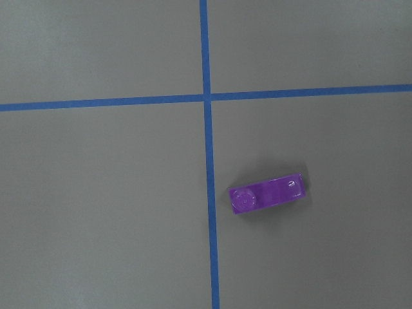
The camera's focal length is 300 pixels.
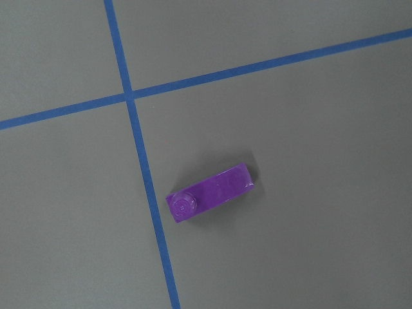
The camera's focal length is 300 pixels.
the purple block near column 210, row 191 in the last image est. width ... 3 cm.
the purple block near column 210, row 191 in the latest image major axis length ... 9 cm.
